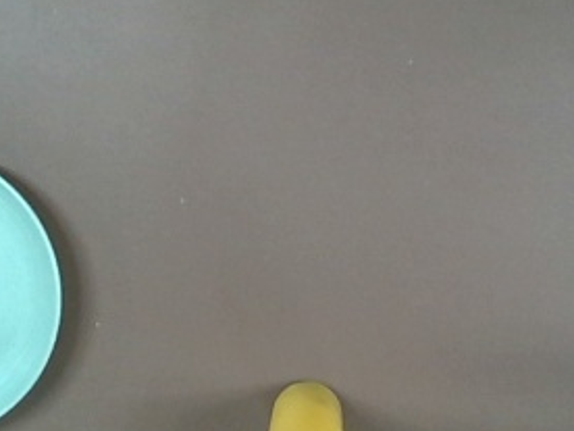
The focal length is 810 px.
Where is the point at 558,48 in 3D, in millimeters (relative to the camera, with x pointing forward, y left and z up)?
(528, -181, 111)

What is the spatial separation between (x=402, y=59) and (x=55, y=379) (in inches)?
12.66

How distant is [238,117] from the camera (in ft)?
1.769

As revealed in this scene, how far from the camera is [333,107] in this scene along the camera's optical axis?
0.536 m

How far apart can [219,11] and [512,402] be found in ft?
1.088

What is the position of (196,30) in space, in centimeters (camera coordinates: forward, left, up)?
(53.5, 5.9, 12.3)

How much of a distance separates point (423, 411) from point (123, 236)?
0.777 feet

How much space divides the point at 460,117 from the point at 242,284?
0.185m

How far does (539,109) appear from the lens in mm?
532

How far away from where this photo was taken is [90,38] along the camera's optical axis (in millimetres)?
538

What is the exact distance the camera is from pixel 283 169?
0.541 meters

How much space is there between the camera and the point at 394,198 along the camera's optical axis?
1.772 feet

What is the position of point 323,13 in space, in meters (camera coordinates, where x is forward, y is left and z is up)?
(0.531, -0.024, 0.134)

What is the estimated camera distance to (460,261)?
54.2 cm

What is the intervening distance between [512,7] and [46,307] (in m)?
0.367

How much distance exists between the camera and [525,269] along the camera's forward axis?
54.1 cm

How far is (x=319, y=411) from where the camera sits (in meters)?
0.494
